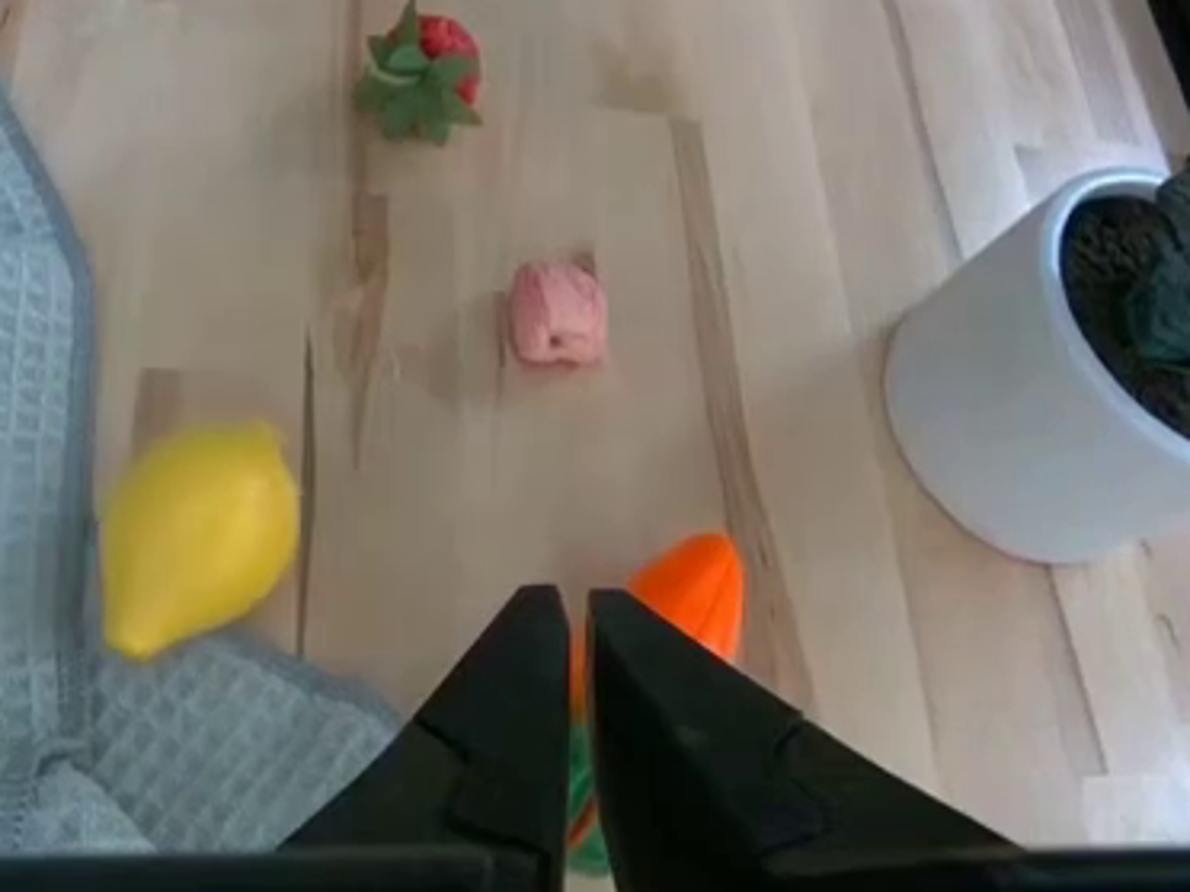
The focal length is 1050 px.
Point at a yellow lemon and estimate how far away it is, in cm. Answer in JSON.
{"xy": [193, 535], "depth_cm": 22.8}
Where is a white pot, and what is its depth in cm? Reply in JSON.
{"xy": [1066, 394], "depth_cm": 26.8}
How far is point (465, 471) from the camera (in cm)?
28.7
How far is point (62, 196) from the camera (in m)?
0.288
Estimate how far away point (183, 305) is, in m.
0.285
